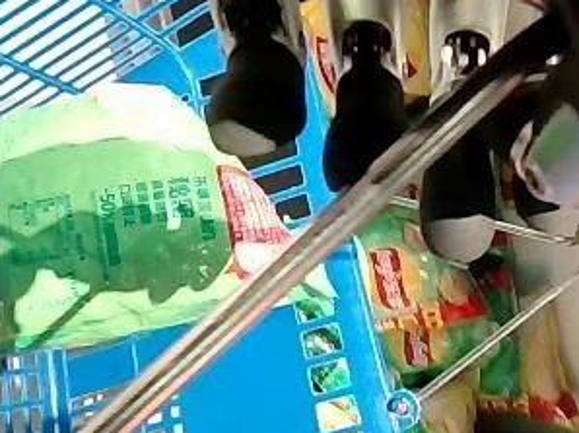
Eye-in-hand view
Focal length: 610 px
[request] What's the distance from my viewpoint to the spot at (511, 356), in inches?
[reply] Roughly 29.0 inches.
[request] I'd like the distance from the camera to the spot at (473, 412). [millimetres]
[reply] Roughly 706 millimetres.
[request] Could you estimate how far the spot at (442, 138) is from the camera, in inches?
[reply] Roughly 3.1 inches.
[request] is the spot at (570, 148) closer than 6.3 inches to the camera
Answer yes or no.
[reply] Yes.
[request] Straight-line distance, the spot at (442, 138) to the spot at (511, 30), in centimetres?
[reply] Roughly 4.5 centimetres.
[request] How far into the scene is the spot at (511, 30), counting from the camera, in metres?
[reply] Roughly 0.109 metres.
